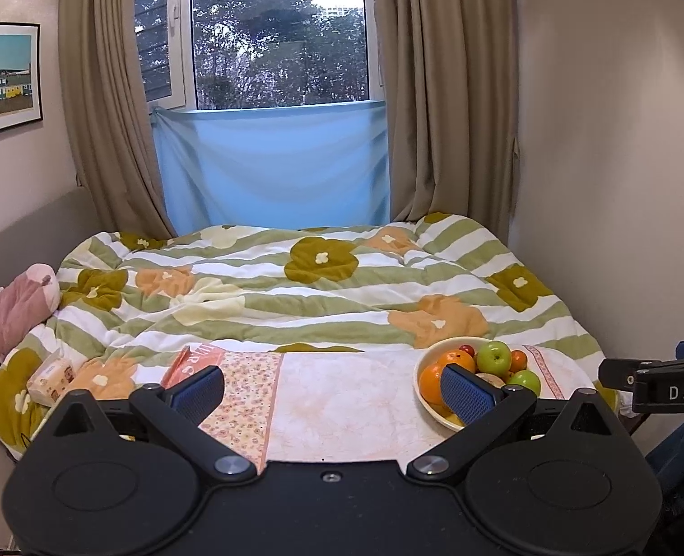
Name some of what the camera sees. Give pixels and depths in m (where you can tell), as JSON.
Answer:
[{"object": "tissue pack", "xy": [51, 380], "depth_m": 0.590}, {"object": "pink plush toy", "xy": [12, 312]}, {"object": "bowl", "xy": [427, 359]}]

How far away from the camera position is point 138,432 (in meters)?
0.081

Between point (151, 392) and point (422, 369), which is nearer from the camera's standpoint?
point (151, 392)

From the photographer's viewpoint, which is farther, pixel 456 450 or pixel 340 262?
pixel 340 262

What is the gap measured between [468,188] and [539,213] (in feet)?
1.139

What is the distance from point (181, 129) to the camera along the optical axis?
1415 mm

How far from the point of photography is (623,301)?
81.8cm

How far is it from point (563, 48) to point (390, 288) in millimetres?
1170

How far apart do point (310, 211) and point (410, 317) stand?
91.6cm

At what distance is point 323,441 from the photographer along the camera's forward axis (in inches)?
16.16

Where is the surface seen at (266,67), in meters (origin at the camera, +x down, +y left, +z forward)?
(-1.009, 0.350, 1.354)

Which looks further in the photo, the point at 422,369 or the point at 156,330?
the point at 156,330

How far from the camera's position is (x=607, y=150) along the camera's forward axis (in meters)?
0.807

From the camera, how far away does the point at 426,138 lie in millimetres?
1266

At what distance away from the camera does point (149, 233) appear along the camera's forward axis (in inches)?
59.03

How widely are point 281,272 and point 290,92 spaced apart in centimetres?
90.8

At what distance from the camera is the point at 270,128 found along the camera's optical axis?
146.6 centimetres

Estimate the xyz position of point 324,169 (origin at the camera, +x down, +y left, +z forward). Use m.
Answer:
(-0.526, 0.081, 1.582)
